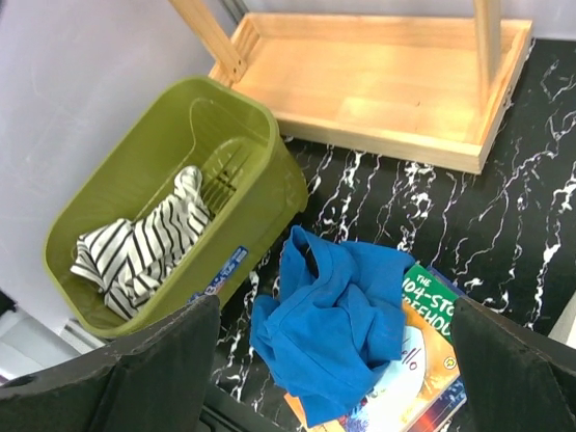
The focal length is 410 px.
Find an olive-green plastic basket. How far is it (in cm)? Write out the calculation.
Position in the image: (203, 125)
Endpoints: (106, 160), (245, 277)
Span in pixels = √((245 - 106)² + (277 - 160)²) = 182 px
True span ≈ 29.8 cm
Distance from the camera = focal length × true span / span in pixels = 410 × 29.8 / 182 = 67.1 cm
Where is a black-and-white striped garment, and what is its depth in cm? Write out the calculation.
Position in the image: (126, 257)
Endpoints: (98, 285), (202, 177)
Span in pixels = √((202 - 98)² + (285 - 177)²) = 150 px
True span ≈ 25.5 cm
Distance from the camera = focal length × true span / span in pixels = 410 × 25.5 / 150 = 69.7 cm
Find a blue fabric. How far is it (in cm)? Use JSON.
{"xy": [326, 342], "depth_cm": 48.6}
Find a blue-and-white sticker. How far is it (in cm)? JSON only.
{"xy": [239, 254], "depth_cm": 59.4}
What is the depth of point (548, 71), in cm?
61.4
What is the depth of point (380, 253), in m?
0.59
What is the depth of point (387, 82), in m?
0.71
